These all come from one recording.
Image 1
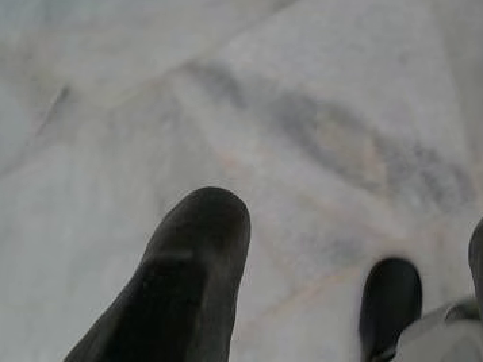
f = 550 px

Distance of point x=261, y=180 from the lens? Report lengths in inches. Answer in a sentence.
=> Seen from the camera, point x=261, y=180 lies at a depth of 26.7 inches.
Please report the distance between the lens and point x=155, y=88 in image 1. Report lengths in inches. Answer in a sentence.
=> The camera depth at point x=155, y=88 in image 1 is 28.1 inches.
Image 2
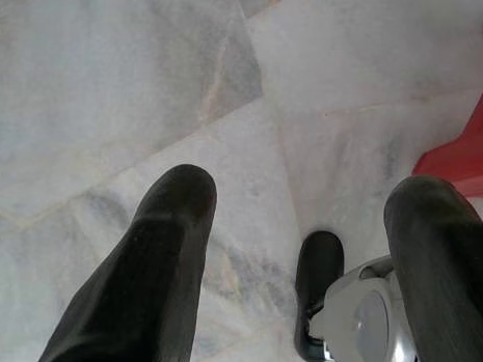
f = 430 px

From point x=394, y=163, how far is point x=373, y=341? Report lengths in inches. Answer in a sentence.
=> Point x=373, y=341 lies at a distance from point x=394, y=163 of about 17.3 inches.
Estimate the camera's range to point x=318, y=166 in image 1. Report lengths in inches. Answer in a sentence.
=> The camera sees point x=318, y=166 in image 1 at a depth of 26.4 inches.
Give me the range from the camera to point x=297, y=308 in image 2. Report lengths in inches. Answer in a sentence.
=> Seen from the camera, point x=297, y=308 in image 2 lies at a depth of 25.7 inches.
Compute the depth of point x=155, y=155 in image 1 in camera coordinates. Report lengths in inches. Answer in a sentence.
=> Relative to the camera, point x=155, y=155 in image 1 sits at a depth of 27.7 inches.
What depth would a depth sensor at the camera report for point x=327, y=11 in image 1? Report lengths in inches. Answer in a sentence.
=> Relative to the camera, point x=327, y=11 in image 1 sits at a depth of 27.3 inches.
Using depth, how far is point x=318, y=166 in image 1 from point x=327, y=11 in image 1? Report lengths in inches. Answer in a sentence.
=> The vector from point x=318, y=166 in image 1 to point x=327, y=11 in image 1 has a length of 7.8 inches.
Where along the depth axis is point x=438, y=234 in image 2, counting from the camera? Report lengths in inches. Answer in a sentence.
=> Point x=438, y=234 in image 2 lies at roughly 2.9 inches from the camera.
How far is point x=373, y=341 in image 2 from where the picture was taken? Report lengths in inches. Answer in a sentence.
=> Point x=373, y=341 in image 2 lies at roughly 11.0 inches from the camera.
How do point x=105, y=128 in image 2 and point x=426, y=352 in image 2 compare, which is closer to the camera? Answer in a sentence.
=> Out of point x=105, y=128 in image 2 and point x=426, y=352 in image 2, closest to the camera is point x=426, y=352 in image 2.
